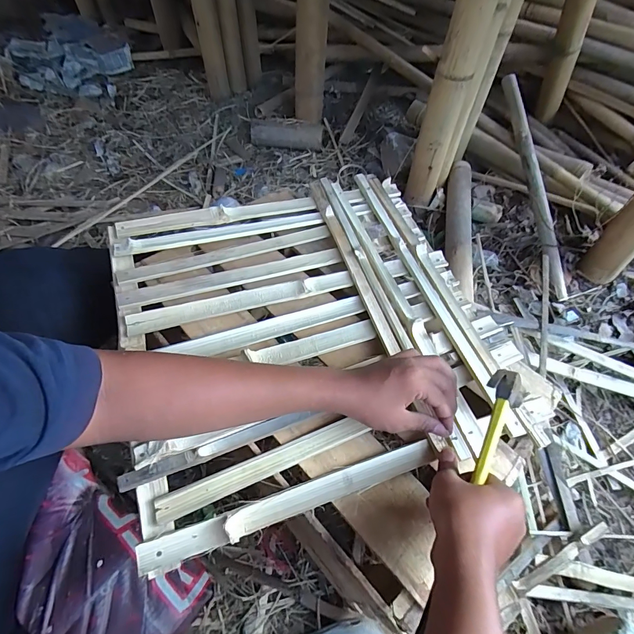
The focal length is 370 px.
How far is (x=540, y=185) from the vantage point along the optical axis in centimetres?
108.0

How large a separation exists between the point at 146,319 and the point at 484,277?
2.937 feet

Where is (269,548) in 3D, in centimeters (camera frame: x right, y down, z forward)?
(-8.9, 42.8, 68.4)

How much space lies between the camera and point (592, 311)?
1014mm

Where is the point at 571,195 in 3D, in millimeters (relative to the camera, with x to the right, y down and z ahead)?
(777, -372, 1132)

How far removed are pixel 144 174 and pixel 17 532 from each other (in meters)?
1.088

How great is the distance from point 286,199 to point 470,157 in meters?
0.882

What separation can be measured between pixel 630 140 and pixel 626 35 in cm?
36.6

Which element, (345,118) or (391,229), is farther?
(345,118)

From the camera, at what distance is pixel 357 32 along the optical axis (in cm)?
145.3

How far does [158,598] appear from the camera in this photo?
45.0 centimetres

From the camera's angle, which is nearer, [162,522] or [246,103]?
[162,522]

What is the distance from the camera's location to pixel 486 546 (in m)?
0.287

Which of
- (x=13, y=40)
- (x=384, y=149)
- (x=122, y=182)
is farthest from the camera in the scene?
(x=13, y=40)

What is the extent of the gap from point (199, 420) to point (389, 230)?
43.5cm

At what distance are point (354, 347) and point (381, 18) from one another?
154.0 centimetres

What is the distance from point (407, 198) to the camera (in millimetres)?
1181

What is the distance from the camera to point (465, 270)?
101.0 cm

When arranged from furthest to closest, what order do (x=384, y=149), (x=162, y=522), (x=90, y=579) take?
(x=384, y=149) > (x=90, y=579) > (x=162, y=522)

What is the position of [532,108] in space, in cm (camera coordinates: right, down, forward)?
(80.8, -78.1, 138.9)

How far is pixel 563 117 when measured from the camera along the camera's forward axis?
4.739 ft

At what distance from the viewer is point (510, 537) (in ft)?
1.035

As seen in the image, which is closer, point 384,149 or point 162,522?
point 162,522
